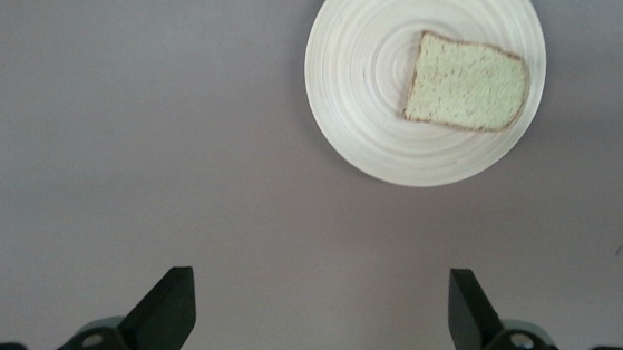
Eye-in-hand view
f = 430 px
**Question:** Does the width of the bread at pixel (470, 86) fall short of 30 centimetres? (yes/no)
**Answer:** yes

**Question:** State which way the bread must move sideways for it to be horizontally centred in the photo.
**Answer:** left

